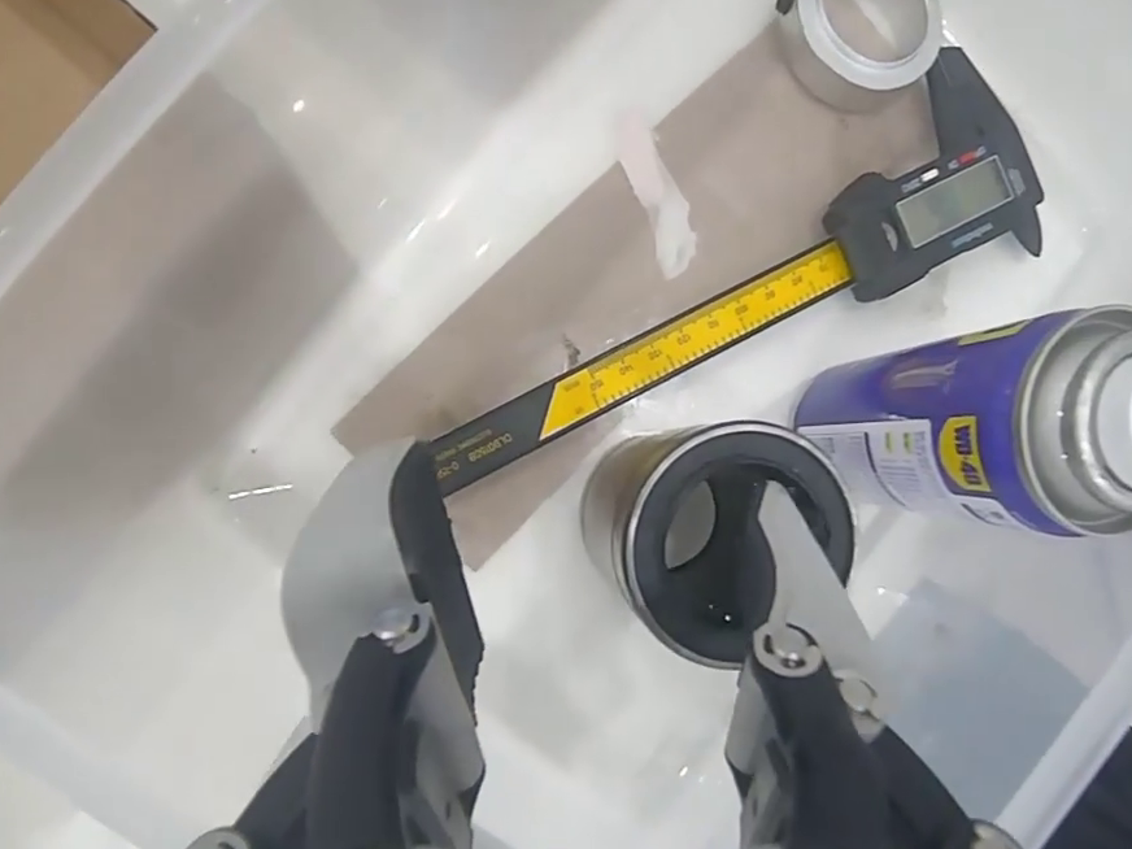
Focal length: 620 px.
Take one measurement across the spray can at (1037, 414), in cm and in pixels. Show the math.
Physical size ≈ 4.2 cm
Edges: (1015, 323), (1068, 535)
Apparent size = √((1068 - 1015)² + (535 - 323)²) = 219 px
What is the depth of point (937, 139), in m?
0.194
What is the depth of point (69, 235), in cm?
8.4
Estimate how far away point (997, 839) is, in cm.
7.2
